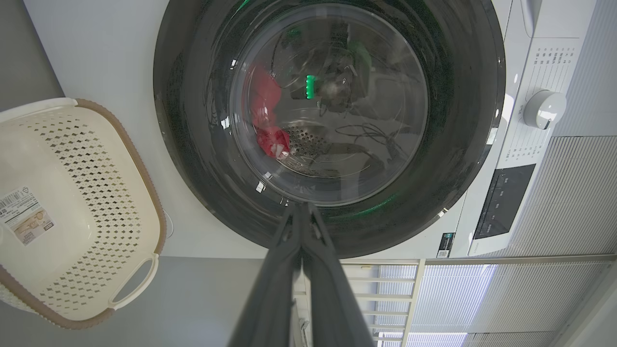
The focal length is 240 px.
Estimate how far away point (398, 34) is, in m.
0.290
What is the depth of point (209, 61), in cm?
28.9
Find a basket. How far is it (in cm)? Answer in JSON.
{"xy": [82, 218], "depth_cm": 39.6}
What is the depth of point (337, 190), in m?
0.399
